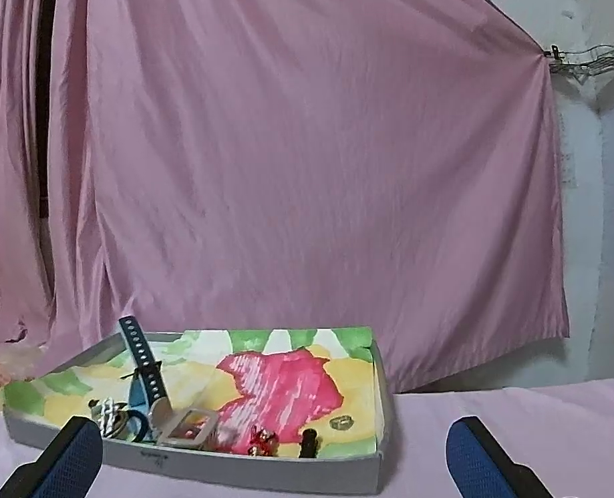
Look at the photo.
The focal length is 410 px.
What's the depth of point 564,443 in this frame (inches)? 11.0 inches.
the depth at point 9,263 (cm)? 136.5 centimeters.
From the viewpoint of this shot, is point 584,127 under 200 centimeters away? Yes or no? Yes.
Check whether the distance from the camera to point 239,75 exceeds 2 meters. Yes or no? No.
